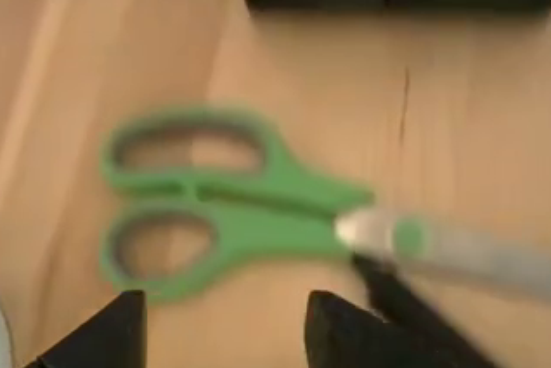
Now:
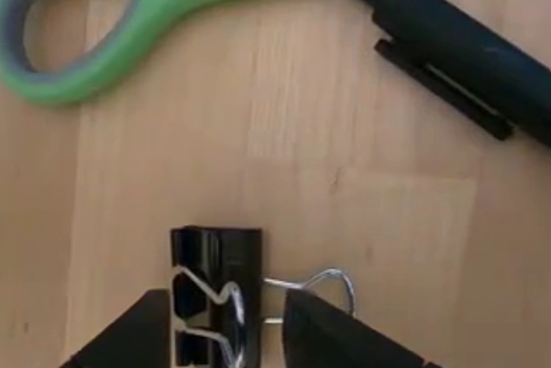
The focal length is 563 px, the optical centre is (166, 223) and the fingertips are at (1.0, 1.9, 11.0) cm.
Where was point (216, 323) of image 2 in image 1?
out of view
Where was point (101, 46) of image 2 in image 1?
[182, 267]
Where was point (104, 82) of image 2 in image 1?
[181, 291]
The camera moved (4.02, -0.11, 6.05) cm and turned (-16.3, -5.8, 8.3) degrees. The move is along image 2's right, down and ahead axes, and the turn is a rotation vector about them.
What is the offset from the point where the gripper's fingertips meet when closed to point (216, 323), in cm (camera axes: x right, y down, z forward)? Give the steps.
In image 1: out of view, so can't triangulate
Depth by eye ≈ 11.7 cm
Right of the camera = (x − centre x) × depth ÷ focal length = (216 − 166) × 11.7 ÷ 563 = 1.0 cm
Down from the camera = (y − centre y) × depth ÷ focal length = (323 − 223) × 11.7 ÷ 563 = 2.1 cm
From the fingertips = (right, down, depth) − fingertips = (1.0, 2.1, 11.7) − (1.0, 1.9, 11.0) = (0.0, 0.2, 0.7) cm
If I closed now, would that point be between the fingertips? maybe
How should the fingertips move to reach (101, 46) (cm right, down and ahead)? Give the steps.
In image 1: (182, 267)
Lens distortion: small
Without the rotation = (182, 267) rotated by (16.3, 5.8, -8.3) degrees = (235, 98)
Disparity in x = 235 − 101 = 134 px
Pixels from centre = 235 − 166 = 69 px
Depth = (focal length × move right − pixels from centre × move ahead) ÷ disparity = (563 × 4.02 − 69 × 6.05) ÷ 134 = (2263.26 − 417.45) ÷ 134 = 1845.81 ÷ 134 = 13.8 cm
Right of the camera = (x − centre x) × depth ÷ focal length = (101 − 166) × 13.8 ÷ 563 = -1.6 cm
Down from the camera = (y − centre y) × depth ÷ focal length = (46 − 223) × 13.8 ÷ 563 = -4.3 cm
From the fingertips = (right, down, depth) − fingertips = (-1.6, -4.3, 13.8) − (1.0, 1.9, 11.0) = (-2.6, -6.2, 2.8) cm
If I closed now, would that point be between the fingertips? no
